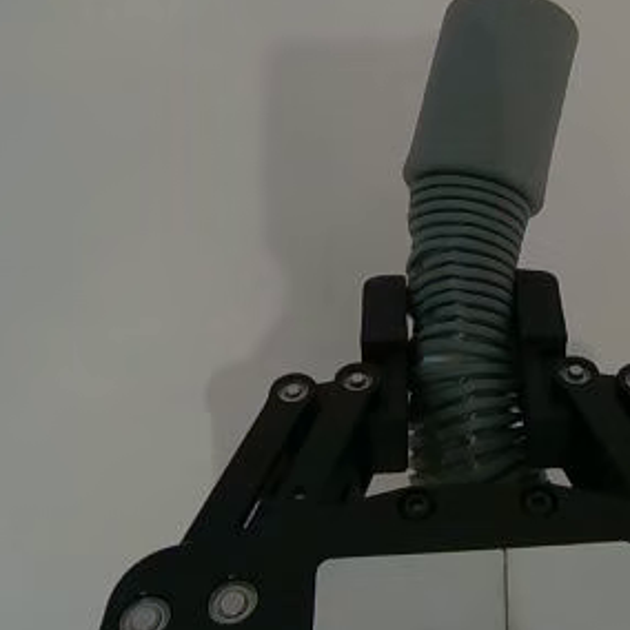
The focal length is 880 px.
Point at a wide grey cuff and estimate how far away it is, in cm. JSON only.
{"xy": [495, 100], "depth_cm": 16.9}
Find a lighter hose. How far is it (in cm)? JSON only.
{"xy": [466, 387], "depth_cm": 15.6}
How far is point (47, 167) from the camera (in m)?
0.230
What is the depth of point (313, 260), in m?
0.227
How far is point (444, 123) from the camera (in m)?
0.171
